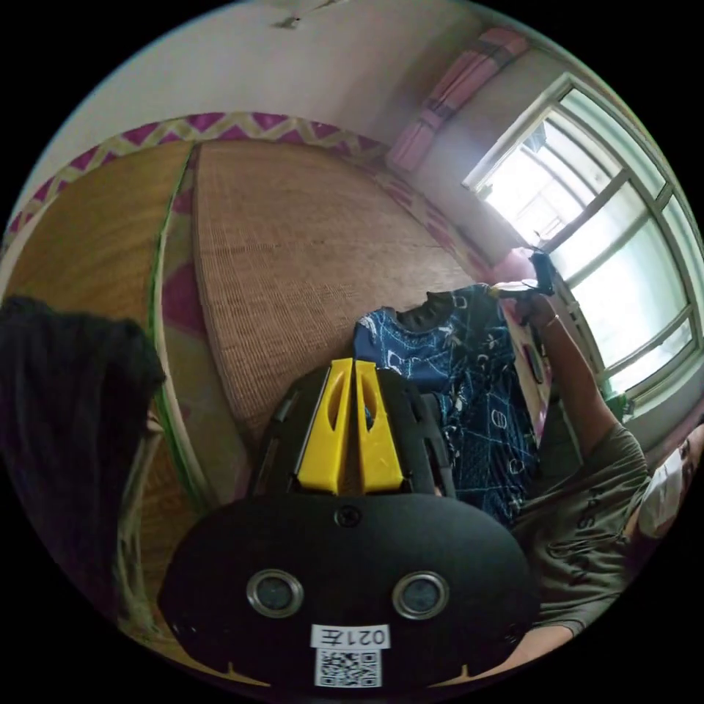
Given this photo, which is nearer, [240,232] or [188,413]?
[188,413]

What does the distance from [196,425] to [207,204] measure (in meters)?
0.636

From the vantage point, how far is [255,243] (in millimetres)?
438

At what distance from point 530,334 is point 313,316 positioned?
1.394 metres

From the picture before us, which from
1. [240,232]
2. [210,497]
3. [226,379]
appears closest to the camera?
[210,497]

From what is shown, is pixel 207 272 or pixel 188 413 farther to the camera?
pixel 207 272

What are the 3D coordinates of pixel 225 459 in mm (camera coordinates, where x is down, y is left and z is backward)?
(154, 202, -257)

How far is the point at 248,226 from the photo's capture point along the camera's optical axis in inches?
17.79

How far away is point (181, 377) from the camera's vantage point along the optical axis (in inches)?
10.57

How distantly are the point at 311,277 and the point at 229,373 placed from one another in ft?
0.957

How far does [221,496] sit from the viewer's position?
0.230 m

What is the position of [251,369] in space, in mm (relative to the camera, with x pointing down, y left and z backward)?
(18, 178, -322)

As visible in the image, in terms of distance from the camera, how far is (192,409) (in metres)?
0.260

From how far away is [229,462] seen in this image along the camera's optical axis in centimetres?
25.8

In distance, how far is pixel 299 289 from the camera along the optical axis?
0.437 meters

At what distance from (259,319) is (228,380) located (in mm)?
131

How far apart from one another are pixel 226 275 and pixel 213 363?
200 mm

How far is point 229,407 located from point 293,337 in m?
0.173

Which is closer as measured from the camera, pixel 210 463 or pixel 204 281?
pixel 210 463

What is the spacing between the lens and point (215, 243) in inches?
15.16

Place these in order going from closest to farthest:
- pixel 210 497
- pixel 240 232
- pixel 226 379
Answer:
pixel 210 497, pixel 226 379, pixel 240 232

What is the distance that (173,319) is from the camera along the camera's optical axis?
292 mm

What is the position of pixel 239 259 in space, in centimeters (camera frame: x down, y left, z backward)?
(-22.7, 27.0, -39.7)
